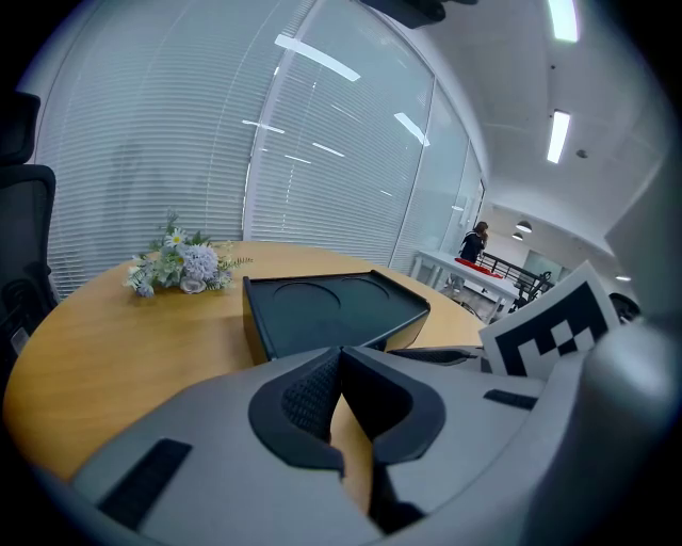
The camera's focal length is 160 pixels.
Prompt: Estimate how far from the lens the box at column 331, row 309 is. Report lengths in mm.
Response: 179 mm

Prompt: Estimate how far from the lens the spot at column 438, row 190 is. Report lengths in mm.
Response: 1356 mm

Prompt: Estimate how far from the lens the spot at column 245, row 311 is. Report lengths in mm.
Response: 166 mm

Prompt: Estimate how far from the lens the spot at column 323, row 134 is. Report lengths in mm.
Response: 608 mm

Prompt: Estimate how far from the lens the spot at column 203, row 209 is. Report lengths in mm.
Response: 477 mm

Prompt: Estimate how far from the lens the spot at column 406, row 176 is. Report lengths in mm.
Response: 1023 mm

